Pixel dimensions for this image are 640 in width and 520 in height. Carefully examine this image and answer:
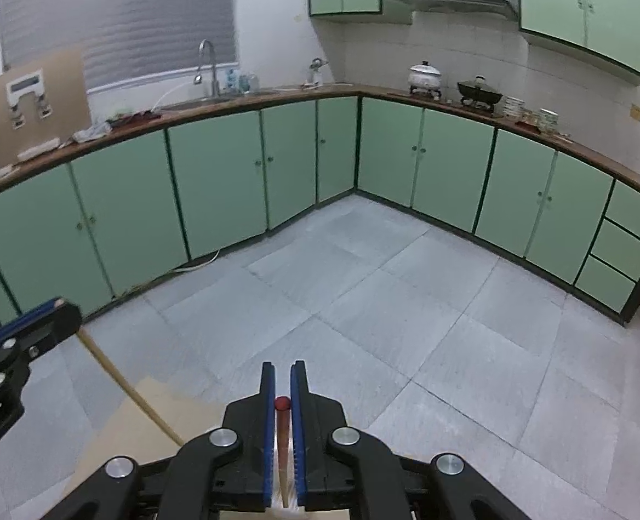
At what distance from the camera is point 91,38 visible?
3.800 ft

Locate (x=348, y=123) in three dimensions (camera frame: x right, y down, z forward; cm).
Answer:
(20.7, -92.2, 214.6)

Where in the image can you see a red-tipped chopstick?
(282,433)

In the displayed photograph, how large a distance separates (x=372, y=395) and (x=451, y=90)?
216.2 cm

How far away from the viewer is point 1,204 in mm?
805

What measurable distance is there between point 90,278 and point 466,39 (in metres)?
2.725

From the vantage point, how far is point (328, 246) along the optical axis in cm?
189.5

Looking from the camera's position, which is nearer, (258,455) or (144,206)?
(258,455)

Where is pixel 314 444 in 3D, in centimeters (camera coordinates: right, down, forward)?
(0.0, 4.6, 7.5)

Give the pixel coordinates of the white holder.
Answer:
(290, 509)

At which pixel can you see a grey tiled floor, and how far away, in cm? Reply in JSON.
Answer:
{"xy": [392, 307], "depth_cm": 149.7}

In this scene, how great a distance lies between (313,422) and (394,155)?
226.3 cm

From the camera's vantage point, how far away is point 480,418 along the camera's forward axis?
3.337 ft

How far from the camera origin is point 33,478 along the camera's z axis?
63.7 cm

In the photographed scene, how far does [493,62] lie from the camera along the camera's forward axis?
181.3 centimetres

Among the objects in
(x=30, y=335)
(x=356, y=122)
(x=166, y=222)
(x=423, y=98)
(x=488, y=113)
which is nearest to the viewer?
(x=30, y=335)

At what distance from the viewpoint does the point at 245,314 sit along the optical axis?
1.421 m

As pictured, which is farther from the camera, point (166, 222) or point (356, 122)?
point (356, 122)

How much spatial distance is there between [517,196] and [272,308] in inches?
58.82

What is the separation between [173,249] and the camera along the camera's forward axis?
152.8 centimetres
